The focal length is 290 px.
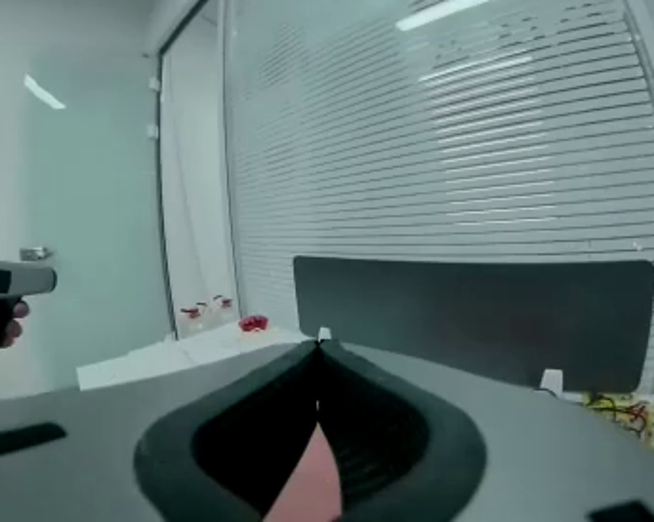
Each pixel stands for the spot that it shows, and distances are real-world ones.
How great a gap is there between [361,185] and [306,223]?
0.709 feet

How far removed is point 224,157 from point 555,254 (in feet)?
3.423

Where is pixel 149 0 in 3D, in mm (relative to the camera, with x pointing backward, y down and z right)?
(-1370, -1852, -1348)

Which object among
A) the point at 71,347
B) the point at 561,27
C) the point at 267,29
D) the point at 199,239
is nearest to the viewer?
the point at 561,27

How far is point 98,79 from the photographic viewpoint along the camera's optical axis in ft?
4.036

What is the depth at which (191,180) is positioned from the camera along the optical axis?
1.939 m

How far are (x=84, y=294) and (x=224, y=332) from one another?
117.4 centimetres

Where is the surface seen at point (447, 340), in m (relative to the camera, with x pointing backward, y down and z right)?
(-0.563, 0.164, 0.238)

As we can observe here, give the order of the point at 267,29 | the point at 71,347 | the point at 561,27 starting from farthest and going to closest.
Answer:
1. the point at 71,347
2. the point at 267,29
3. the point at 561,27

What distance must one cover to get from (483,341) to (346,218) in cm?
41.6

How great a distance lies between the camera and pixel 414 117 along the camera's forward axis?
0.548 m

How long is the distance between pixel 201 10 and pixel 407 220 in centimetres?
157.8

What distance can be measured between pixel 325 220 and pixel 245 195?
1.269 feet

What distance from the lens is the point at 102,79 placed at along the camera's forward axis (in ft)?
4.082

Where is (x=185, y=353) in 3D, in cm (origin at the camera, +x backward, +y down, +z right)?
(-75.4, 26.5, -38.2)

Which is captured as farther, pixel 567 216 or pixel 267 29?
pixel 267 29

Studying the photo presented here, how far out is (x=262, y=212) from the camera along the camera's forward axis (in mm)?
942

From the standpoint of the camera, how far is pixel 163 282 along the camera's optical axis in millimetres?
1696

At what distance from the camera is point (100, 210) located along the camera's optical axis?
1403 millimetres

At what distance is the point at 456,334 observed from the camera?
21.54 inches

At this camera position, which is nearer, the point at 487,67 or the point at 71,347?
the point at 487,67

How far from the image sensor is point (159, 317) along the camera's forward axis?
5.542ft

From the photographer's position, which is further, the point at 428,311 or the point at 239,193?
the point at 239,193
